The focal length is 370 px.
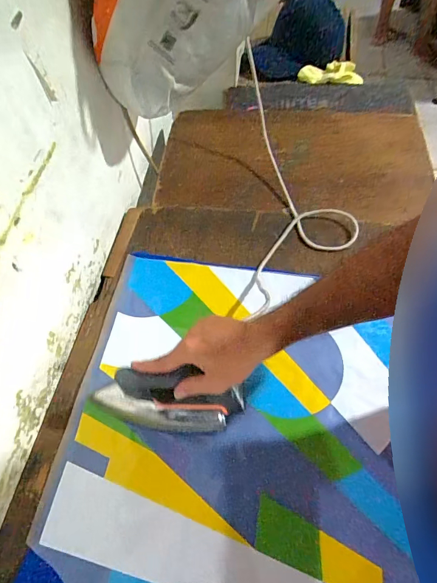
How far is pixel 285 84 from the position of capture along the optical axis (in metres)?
0.990

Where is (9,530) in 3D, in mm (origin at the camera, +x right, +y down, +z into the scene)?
(-286, 327, 456)

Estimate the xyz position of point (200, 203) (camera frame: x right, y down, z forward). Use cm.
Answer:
(-3.8, -17.8, 80.8)

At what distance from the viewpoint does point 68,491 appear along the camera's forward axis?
48.0cm

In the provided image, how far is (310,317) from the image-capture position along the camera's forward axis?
0.419 metres

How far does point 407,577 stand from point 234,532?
0.704 ft

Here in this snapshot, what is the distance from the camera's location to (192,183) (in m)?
0.845

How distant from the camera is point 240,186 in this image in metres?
0.832

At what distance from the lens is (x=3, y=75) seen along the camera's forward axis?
40.9 cm

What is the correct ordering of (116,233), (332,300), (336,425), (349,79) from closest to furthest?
(332,300), (336,425), (116,233), (349,79)

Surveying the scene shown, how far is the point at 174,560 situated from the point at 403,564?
28.8cm

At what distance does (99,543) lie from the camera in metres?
0.445

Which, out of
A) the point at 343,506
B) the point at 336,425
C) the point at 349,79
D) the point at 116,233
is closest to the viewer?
the point at 343,506

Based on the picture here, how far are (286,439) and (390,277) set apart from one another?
274 mm

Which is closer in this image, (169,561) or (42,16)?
(169,561)

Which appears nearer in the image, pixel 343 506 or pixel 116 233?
pixel 343 506

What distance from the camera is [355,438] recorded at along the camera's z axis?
0.520 meters

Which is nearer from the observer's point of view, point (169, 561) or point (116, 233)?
point (169, 561)

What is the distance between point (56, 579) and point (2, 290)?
37.6 centimetres

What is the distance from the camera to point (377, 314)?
416 millimetres

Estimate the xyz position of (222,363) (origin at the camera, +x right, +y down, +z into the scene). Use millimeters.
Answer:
(4, 84, 417)

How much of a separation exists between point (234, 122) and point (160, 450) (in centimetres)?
75.9

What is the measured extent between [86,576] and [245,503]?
0.226 metres
